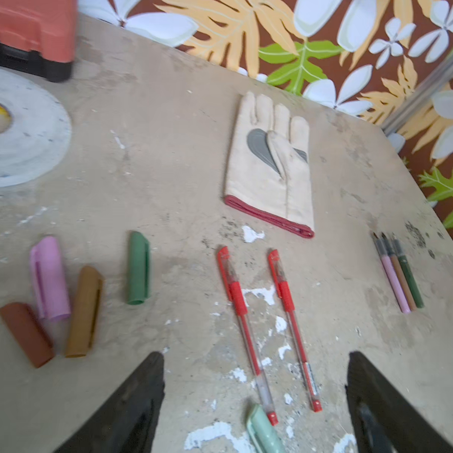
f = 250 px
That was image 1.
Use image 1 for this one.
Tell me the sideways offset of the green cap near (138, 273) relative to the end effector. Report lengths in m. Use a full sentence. The side-to-side move that centers the gripper on the green cap near (138, 273) is 0.09 m to the left.
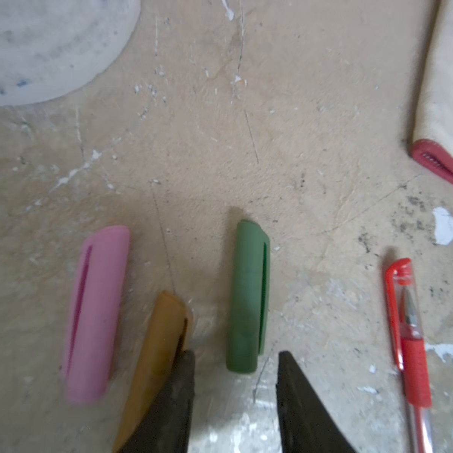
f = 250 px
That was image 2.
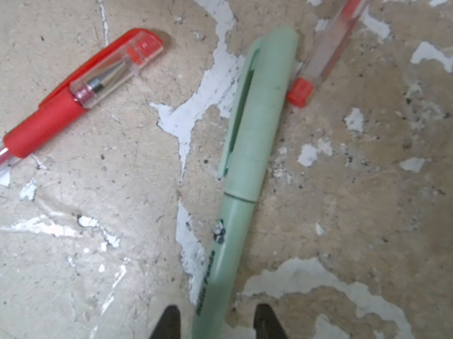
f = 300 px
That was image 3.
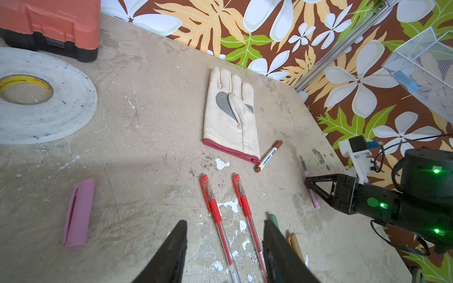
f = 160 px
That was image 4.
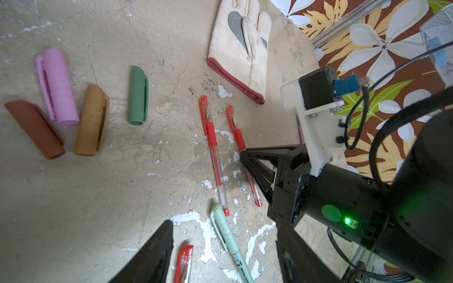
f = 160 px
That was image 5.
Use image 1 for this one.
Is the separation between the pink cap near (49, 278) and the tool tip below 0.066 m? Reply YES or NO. NO
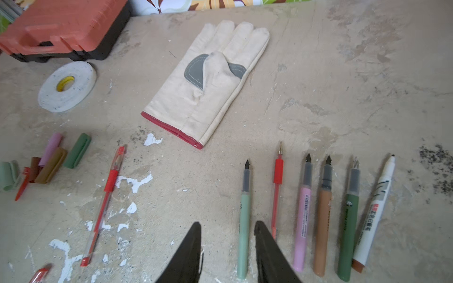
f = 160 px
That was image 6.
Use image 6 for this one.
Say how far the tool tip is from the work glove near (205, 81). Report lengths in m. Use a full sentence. The work glove near (205, 81) sits 0.23 m from the gripper's fingertips.
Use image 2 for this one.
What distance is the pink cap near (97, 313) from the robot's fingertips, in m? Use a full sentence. The distance separating the pink cap near (97, 313) from the fingertips is 0.05 m.
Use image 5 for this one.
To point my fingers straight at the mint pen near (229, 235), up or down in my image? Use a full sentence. For the jaws to point directly at the mint pen near (229, 235), the camera frame direction is down.
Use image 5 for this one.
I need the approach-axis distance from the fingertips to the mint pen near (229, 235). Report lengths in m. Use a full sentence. Counting only the direction the gripper points, the mint pen near (229, 235) is ahead of the jaw tips by 0.06 m.
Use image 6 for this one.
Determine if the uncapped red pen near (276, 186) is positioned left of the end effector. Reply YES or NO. NO
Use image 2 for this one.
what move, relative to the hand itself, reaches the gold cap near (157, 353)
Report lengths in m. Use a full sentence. Reaching the gold cap near (157, 353) means the fingers travel 0.03 m to the left, 0.01 m up and 0.00 m forward.
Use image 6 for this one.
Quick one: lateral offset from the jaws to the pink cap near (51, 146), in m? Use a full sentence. In the left-right direction, the pink cap near (51, 146) is displaced from the claw by 0.29 m to the left.
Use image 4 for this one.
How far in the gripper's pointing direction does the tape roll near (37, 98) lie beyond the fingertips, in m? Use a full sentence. The approach-axis offset between the TCP and the tape roll near (37, 98) is 0.12 m.
